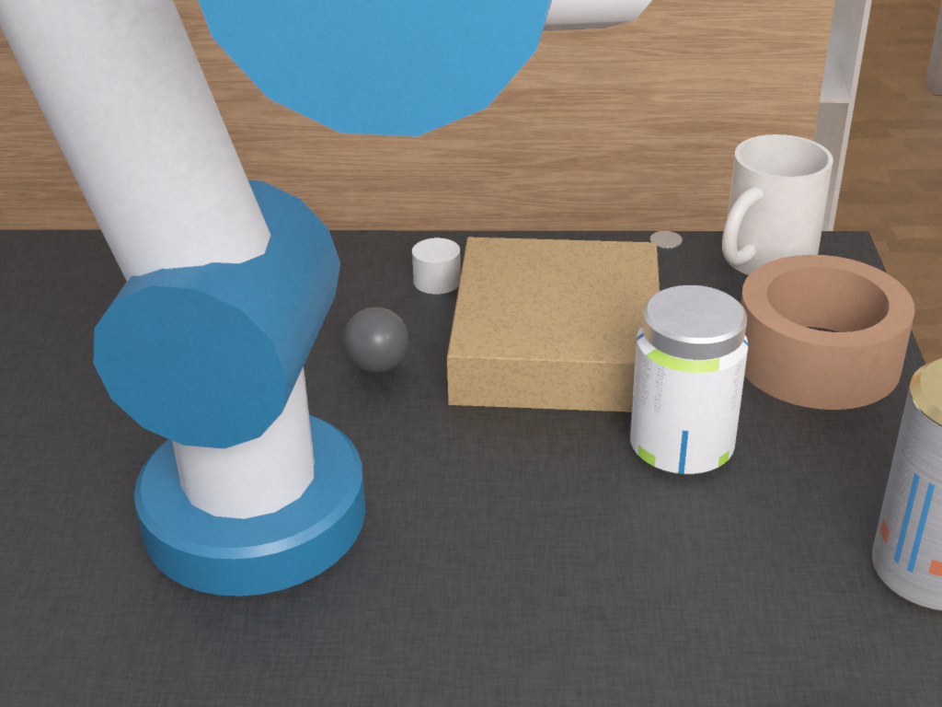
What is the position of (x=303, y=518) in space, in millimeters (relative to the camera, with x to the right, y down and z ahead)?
(-89, 87, 684)

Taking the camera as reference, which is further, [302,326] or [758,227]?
[758,227]

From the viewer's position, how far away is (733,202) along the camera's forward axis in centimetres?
92.4

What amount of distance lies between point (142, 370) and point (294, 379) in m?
0.072

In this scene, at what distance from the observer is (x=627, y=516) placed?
732 mm

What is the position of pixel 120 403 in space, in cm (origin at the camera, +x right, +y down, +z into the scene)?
(-17.1, 2.4, 63.0)

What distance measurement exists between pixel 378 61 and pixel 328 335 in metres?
0.553

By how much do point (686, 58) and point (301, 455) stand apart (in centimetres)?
64.9

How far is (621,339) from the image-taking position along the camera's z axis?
2.647 ft

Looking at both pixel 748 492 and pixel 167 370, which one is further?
pixel 748 492

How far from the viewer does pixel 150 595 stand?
68.9cm

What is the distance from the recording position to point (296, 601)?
68.3 cm

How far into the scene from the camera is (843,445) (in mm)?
780

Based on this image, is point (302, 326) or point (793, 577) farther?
point (793, 577)

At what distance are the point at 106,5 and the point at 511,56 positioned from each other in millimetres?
269

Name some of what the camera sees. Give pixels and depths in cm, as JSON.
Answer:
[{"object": "coin", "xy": [666, 239], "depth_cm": 97.5}, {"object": "ball", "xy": [375, 340], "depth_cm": 81.9}]

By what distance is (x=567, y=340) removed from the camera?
0.807 m

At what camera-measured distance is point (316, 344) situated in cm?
87.4
